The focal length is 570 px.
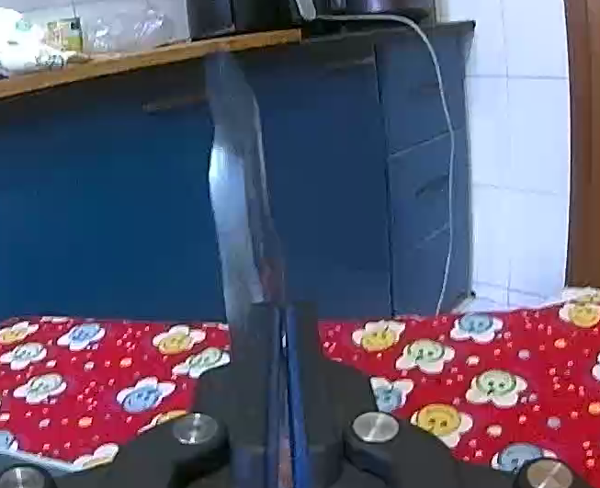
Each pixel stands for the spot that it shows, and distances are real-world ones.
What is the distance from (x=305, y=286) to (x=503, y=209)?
2.255ft

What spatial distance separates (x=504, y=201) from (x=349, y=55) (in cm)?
66.4

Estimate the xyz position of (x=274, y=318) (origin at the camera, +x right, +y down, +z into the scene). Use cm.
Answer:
(-0.5, 1.6, 11.7)

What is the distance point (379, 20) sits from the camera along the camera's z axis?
3.829 feet

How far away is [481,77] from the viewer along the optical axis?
136.1cm

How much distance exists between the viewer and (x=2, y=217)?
616 mm

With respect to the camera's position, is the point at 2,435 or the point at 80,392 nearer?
the point at 2,435

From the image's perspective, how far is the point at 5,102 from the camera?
0.585 meters

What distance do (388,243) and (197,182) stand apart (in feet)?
1.786

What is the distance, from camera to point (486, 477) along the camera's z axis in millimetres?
75

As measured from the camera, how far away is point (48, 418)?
35.0 cm

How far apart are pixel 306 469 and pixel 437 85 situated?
4.284 feet

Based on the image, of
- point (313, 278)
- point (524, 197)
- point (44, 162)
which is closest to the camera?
point (44, 162)

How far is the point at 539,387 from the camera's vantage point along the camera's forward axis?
0.330 m

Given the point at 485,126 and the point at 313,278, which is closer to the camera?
the point at 313,278

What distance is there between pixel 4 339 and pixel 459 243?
4.140 ft

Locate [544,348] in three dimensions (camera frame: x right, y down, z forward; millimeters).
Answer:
(171, 77, 366)

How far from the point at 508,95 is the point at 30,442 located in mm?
1327

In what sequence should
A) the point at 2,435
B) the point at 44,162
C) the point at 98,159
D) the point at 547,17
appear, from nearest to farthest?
the point at 2,435
the point at 44,162
the point at 98,159
the point at 547,17

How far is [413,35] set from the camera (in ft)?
3.823

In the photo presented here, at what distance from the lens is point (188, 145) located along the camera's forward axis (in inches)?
31.51

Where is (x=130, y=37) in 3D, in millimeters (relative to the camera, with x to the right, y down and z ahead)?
(-315, -380, 964)
